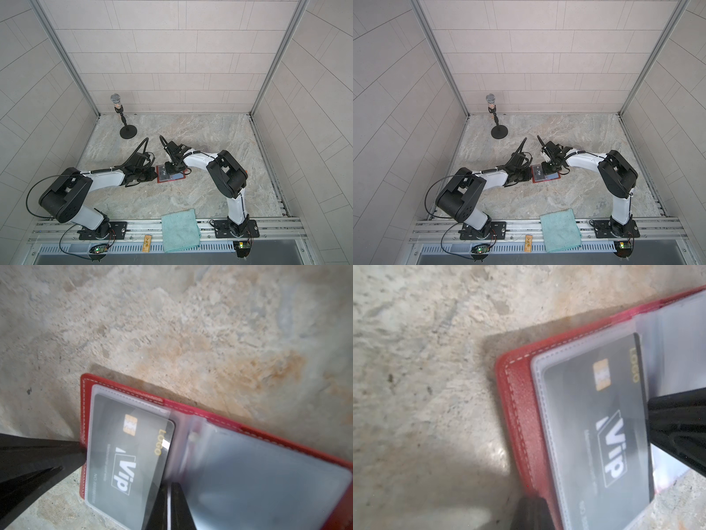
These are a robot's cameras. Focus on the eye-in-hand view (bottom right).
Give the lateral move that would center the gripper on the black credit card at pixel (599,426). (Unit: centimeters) 3.0 right
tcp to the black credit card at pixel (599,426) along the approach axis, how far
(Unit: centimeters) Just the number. 1.8
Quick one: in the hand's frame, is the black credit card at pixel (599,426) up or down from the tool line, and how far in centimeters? 2.4 up
